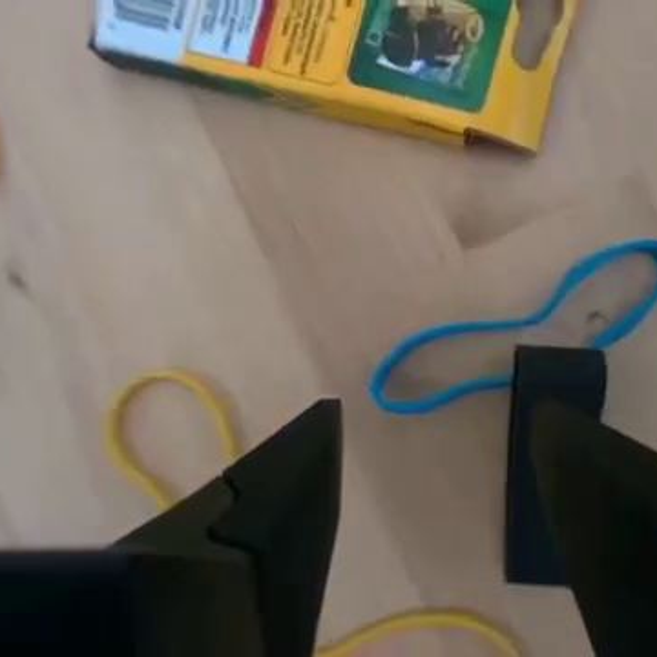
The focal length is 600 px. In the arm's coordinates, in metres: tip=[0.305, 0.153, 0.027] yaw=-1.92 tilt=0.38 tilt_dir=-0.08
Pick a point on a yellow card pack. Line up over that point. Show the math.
Yellow card pack: pixel (334, 52)
Where the gripper would land: (446, 401)
Gap right in the image ≈ -0.027 m
Gap up in the image ≈ 0.085 m
Image right, in the arm's axes = (cos(yaw), sin(yaw)) = (cos(-1.92), sin(-1.92)) = (-0.342, -0.940)
Image up, in the arm's axes = (-sin(yaw), cos(yaw)) = (0.940, -0.342)
Move = gap right · image right + gap up · image up = -0.027 · (-0.342, -0.940) + 0.085 · (0.940, -0.342) = (0.089, -0.004) m
Goal = tip + move = (0.305, 0.153) + (0.089, -0.004) = (0.394, 0.149) m
Length of the move = √(0.089² + (-0.004)²) = 0.089 m
Lined up before the move (within 0.02 m)? 0.089 ≥ 0.02, so no
